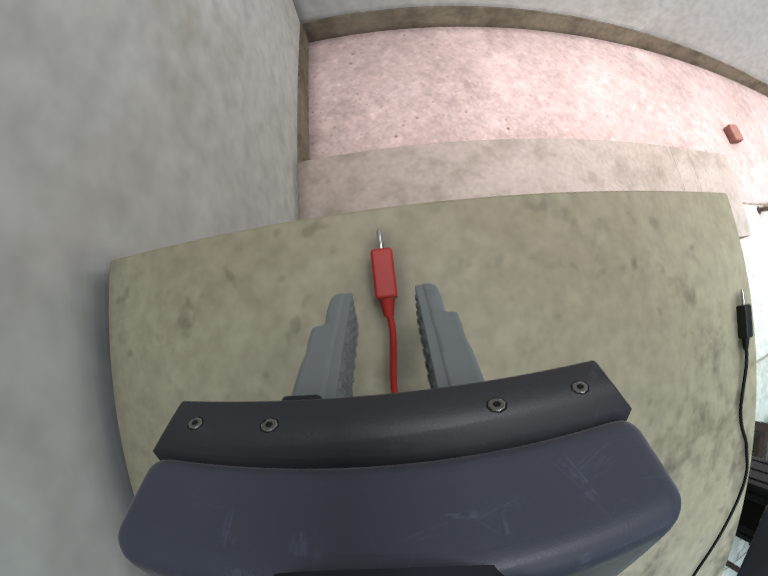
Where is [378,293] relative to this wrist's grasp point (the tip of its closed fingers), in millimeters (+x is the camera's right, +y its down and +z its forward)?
(-4, -6, 30)

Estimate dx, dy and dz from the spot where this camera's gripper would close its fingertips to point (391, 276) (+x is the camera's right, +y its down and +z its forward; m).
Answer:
(0.003, -0.016, 0.031)

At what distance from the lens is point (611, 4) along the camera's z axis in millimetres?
923

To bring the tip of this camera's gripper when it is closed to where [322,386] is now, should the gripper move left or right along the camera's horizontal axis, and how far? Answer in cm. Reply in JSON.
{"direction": "left", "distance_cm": 2.0}

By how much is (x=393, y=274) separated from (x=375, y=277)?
0.011m

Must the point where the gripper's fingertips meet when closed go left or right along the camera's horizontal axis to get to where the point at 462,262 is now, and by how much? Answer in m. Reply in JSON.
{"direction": "right", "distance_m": 0.048}

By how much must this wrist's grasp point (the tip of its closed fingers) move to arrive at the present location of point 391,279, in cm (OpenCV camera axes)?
(0.3, -1.4, 3.1)

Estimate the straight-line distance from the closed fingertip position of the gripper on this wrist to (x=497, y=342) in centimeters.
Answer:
8.1

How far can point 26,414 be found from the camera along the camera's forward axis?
0.420 feet

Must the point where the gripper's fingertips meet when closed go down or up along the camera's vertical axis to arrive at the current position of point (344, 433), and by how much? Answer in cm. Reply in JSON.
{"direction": "down", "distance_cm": 2.1}

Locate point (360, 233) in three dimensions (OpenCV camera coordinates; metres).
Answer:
(-0.015, -0.035, 0.213)

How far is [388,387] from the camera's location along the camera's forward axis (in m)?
0.198

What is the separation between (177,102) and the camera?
13.88 inches

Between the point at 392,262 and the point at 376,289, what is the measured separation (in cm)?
1.8

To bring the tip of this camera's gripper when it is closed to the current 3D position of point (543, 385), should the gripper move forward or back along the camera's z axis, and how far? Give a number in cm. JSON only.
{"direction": "back", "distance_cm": 9.4}

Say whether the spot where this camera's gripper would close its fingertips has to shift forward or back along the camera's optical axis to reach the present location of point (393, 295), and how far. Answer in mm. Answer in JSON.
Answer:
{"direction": "forward", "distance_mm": 30}

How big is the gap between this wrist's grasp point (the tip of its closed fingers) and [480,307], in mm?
70

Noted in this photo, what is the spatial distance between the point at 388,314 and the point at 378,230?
0.169 ft

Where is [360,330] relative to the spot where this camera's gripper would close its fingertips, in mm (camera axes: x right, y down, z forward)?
(-15, 17, 41)

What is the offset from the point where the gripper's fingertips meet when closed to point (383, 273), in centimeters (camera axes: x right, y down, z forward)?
(-0.1, -1.7, 3.2)
